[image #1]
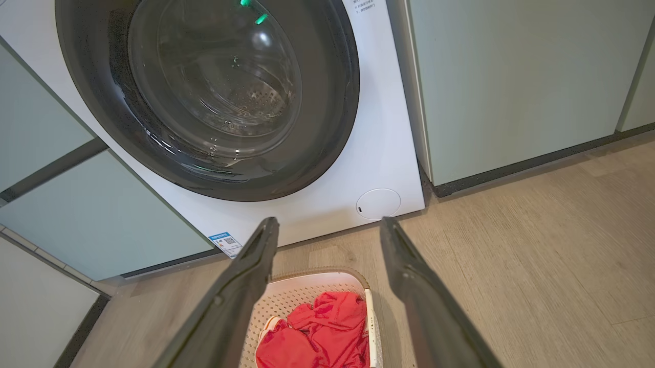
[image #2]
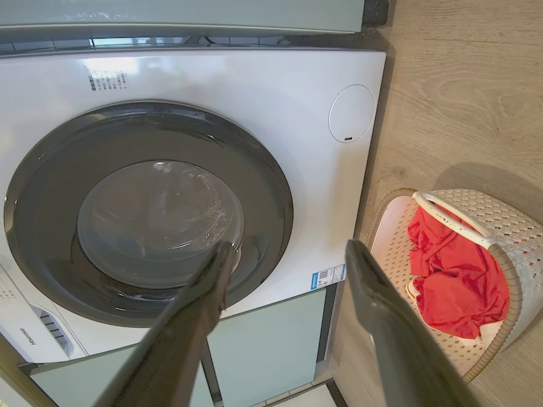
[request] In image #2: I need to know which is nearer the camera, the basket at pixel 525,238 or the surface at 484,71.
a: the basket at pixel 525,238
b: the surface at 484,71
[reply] a
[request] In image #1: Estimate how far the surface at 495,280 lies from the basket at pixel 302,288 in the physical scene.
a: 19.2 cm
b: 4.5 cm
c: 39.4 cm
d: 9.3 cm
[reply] c
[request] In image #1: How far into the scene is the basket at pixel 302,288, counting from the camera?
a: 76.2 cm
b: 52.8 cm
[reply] b
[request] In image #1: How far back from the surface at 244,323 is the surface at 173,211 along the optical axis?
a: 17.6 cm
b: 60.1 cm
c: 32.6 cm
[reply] b
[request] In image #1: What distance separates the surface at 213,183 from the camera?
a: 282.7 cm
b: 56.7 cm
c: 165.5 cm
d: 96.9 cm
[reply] b
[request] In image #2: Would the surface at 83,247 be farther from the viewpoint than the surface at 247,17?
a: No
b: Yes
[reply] b
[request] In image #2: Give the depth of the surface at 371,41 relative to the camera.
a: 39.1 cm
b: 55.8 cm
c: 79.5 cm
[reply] b
